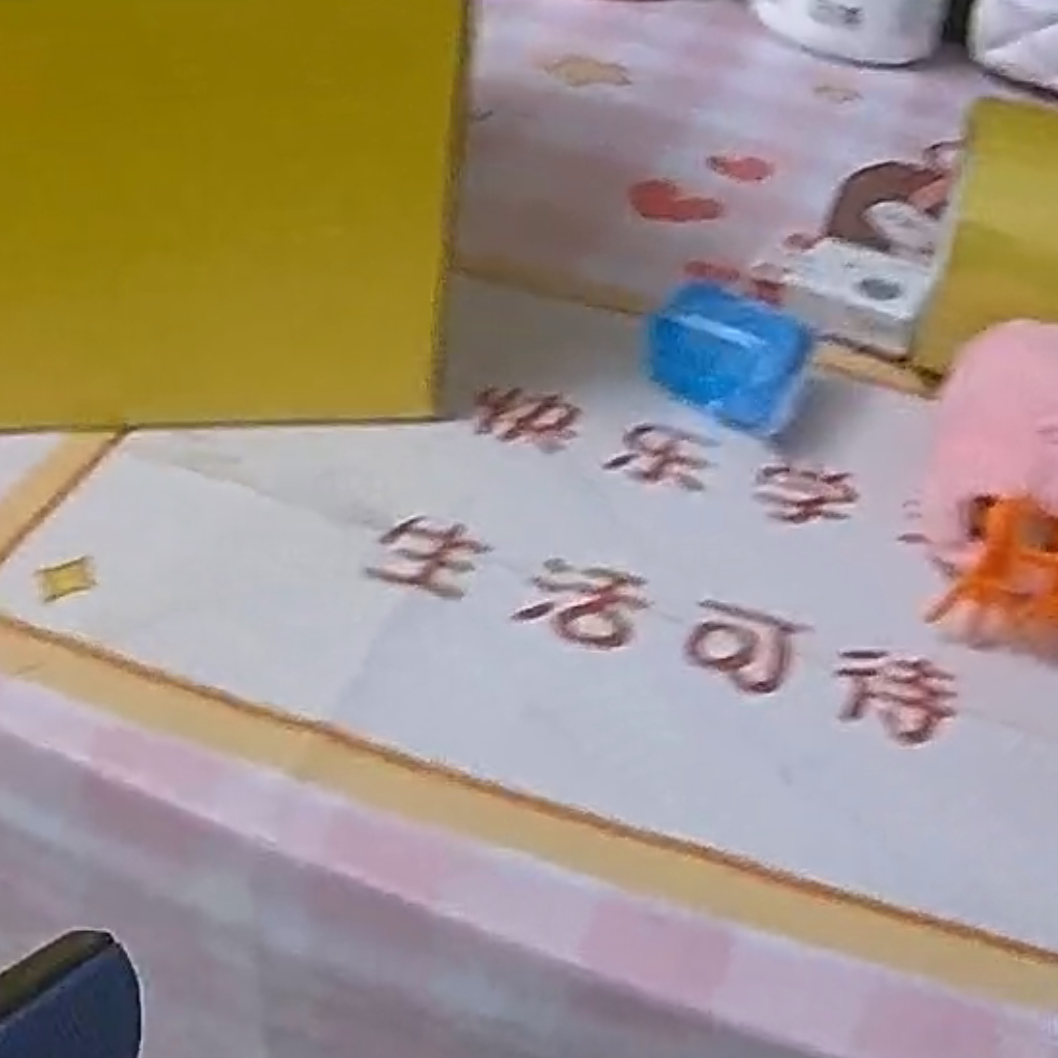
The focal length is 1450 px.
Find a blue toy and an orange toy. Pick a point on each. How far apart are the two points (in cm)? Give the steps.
Blue toy: pixel (730, 358), depth ≈ 38.2 cm
Orange toy: pixel (1026, 566), depth ≈ 31.3 cm
Offset across the image ≈ 8.3 cm
Depth offset = 38.2 - 31.3 = 6.9 cm
Total distance = √(offset across the image² + depth offset²) = √(8.3² + 6.9²) = 10.8 cm
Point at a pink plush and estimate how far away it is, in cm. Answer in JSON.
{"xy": [1035, 441], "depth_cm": 30.8}
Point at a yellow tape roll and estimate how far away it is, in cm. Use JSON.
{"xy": [1016, 238], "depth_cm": 36.6}
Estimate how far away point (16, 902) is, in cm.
31.0
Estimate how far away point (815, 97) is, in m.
0.59
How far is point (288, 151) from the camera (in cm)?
31.1
